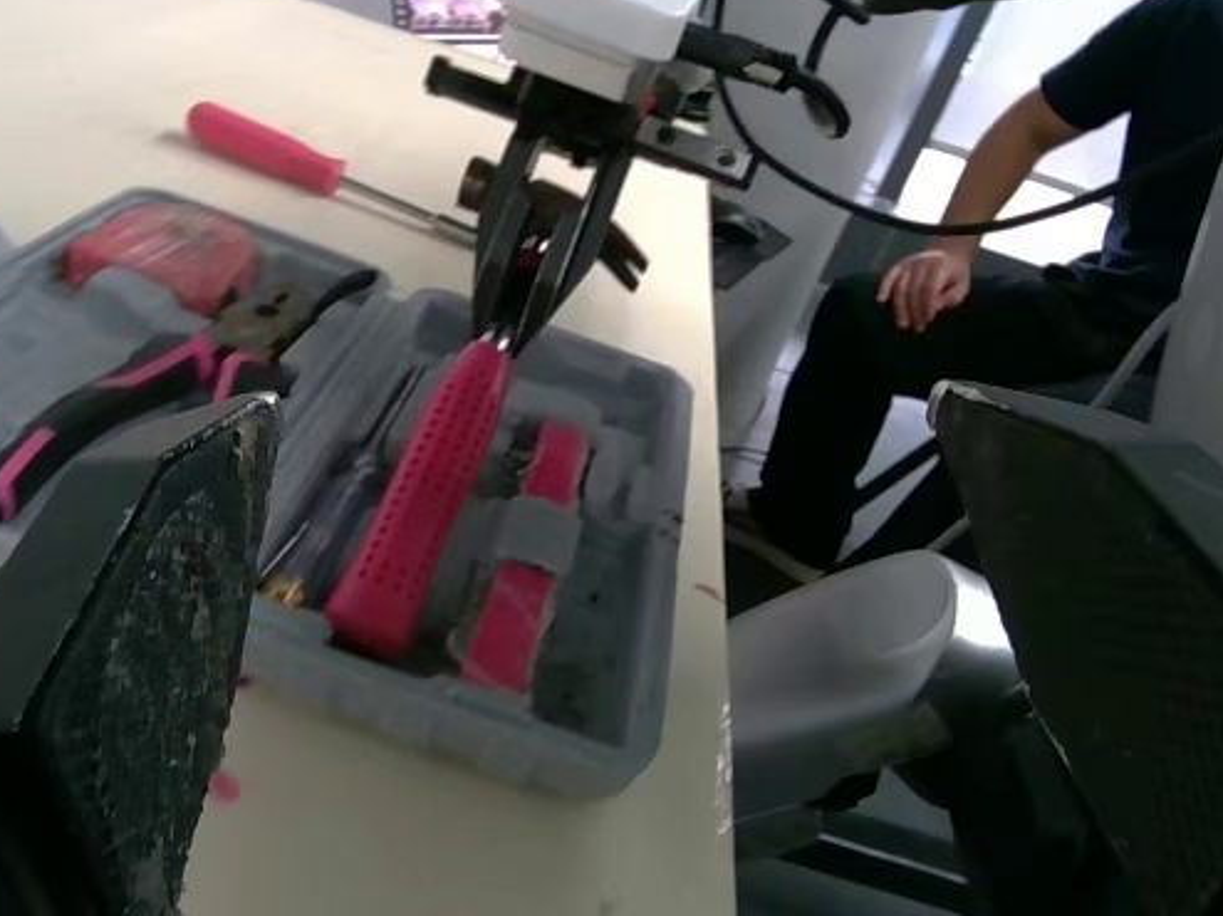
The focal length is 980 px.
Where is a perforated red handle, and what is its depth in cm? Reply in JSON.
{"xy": [377, 605], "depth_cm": 23.4}
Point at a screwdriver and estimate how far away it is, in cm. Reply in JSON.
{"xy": [229, 134], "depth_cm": 49.8}
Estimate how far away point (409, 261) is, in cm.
46.1
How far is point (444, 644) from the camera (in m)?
0.243
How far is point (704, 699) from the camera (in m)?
0.264
